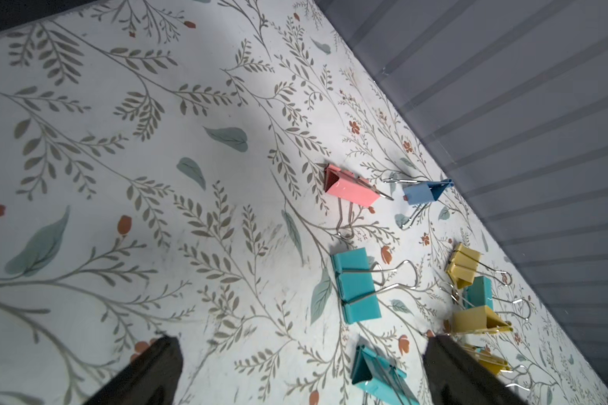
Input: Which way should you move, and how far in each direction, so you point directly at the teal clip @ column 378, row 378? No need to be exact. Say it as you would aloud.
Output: six centimetres right; ten centimetres down
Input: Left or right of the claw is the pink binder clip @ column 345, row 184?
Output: right
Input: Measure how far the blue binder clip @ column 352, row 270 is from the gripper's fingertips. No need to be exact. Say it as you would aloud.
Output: twelve centimetres
